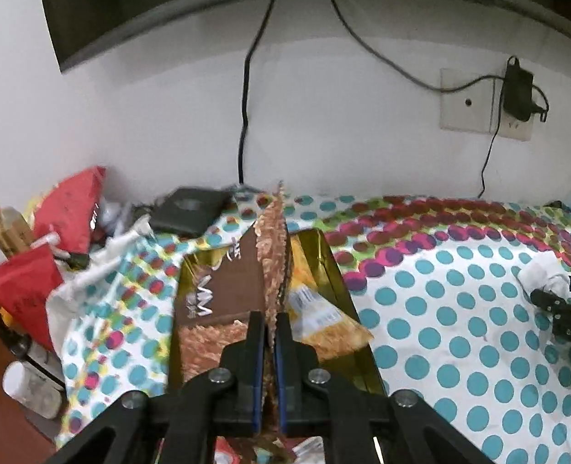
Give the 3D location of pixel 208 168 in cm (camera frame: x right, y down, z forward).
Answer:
(-13.0, -10.8, 45.7)

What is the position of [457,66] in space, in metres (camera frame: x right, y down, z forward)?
(0.233, -0.222, 0.275)

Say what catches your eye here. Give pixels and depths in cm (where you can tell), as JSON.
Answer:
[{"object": "gold-lined box", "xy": [346, 295], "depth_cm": 23.1}, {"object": "flat brown snack packet", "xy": [236, 290]}, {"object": "yellow packet", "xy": [314, 313]}]

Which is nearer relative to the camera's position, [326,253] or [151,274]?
[326,253]

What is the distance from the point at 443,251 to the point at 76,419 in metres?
0.482

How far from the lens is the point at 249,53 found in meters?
0.291

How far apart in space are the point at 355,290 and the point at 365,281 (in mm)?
18

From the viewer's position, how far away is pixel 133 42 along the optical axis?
1.034ft

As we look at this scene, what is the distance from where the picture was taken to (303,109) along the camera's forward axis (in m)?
0.368

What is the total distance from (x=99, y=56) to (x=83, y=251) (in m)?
0.347

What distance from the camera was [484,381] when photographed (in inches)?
7.33

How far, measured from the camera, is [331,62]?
31.7cm

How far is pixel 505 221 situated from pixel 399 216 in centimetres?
18.8

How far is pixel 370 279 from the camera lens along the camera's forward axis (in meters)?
0.305

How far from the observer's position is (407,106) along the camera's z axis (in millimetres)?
333

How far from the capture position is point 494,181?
0.365m

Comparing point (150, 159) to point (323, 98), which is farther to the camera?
point (150, 159)

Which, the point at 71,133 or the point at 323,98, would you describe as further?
the point at 71,133
